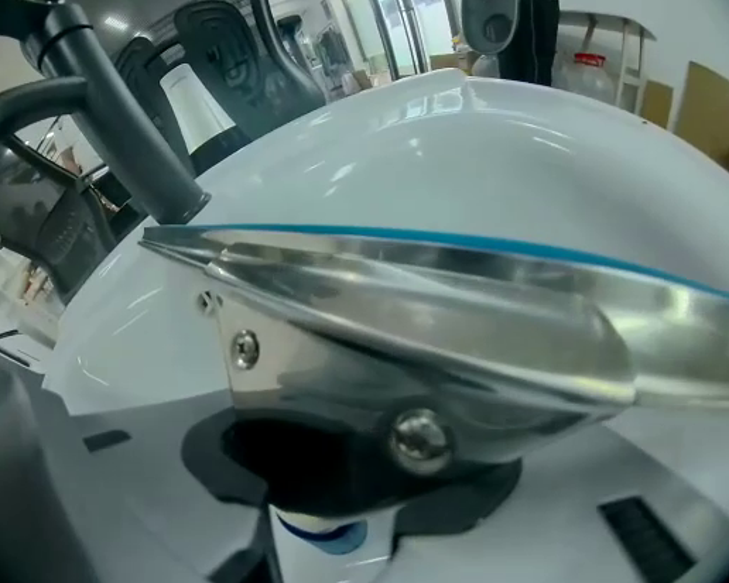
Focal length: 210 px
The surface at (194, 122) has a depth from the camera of 0.242 meters.
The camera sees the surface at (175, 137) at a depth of 0.252 meters.
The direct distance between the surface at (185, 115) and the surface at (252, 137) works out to 0.134 meters.
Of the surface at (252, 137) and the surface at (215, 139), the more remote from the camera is the surface at (252, 137).
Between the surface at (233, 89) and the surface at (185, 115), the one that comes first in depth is the surface at (185, 115).
